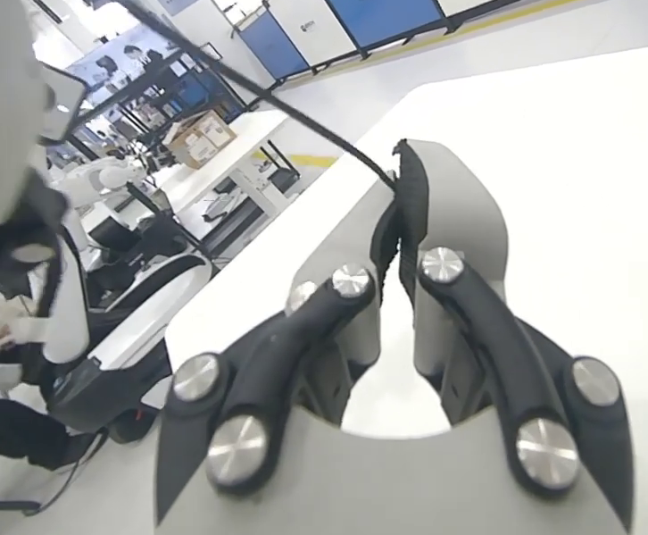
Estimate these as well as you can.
how far between the surface at 471,15 and the surface at 526,43
Give it in metres.

0.88 meters

Estimate the real-world distance between the surface at 295,12 and the surface at 486,3. Give it in metres.

2.24 meters

Tell me the distance from the camera to the surface at 469,210. Give it in metres.

0.10 meters

Please compare the surface at 571,367 and the surface at 471,15 and say which is nearer to the camera.

the surface at 571,367

Depth estimate for the surface at 295,12, please. Give it in metres.

3.83 meters

the surface at 486,3 vs the surface at 526,43, which is further away

the surface at 486,3

distance from the surface at 571,367 to the surface at 469,210? Give it in metres.

0.04 meters

